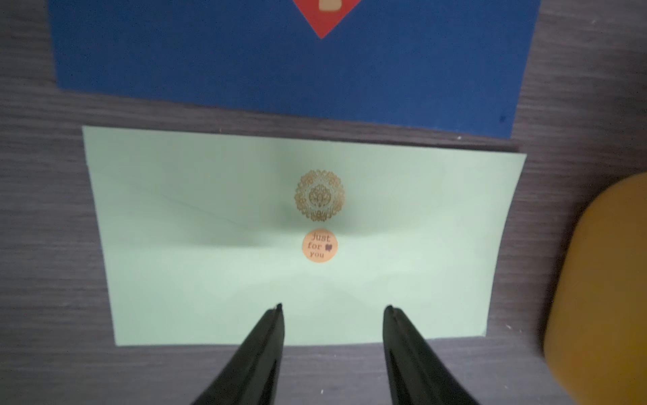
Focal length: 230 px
Which image direction, left or right, takes a centred tool away from the light green envelope? Return JSON.

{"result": "right"}

Pulling the light green envelope to centre it in the picture: is the leading edge its right or left side? Return JSON.

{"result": "right"}

